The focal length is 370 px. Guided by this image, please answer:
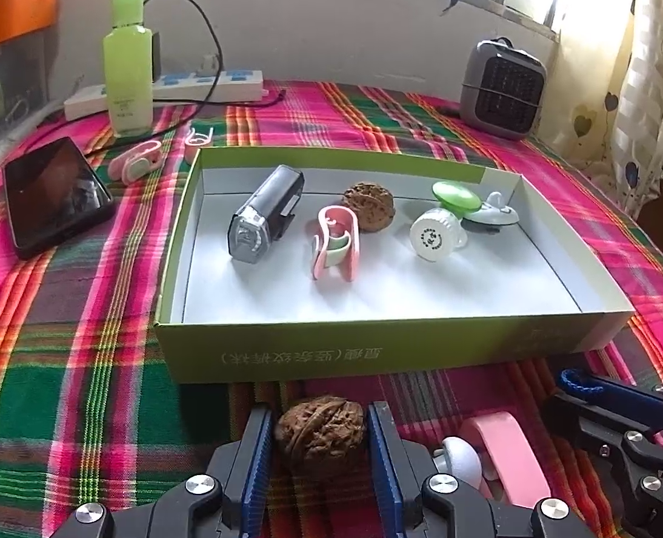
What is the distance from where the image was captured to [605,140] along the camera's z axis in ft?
2.088

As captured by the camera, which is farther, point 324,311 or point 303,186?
point 303,186

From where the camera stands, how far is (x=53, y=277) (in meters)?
0.168

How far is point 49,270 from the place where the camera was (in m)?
0.171

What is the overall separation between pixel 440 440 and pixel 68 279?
20.3cm

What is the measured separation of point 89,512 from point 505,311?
20.8 cm

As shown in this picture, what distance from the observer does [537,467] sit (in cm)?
10.4

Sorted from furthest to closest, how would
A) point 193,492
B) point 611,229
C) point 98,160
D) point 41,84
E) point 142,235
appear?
point 41,84
point 611,229
point 98,160
point 142,235
point 193,492

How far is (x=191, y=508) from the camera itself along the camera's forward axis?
0.062 meters

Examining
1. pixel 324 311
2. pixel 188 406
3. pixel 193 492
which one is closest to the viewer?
pixel 193 492

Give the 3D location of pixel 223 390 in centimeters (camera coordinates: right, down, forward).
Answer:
(-4.3, 4.8, 13.8)

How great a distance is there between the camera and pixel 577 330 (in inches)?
6.23

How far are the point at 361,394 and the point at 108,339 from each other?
11.6 centimetres

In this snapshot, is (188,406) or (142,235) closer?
(188,406)

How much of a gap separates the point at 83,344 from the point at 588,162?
916mm

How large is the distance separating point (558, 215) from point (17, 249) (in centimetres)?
35.8

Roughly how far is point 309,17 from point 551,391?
0.620 m

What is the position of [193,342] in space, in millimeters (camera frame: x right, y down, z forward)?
(-47, 24, 118)

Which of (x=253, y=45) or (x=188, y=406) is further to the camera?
(x=253, y=45)

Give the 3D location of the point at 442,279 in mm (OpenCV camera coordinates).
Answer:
(63, 5, 206)

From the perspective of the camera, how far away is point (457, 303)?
0.632ft

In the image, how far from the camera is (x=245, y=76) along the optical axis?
410 mm

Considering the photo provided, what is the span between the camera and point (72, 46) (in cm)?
42.5
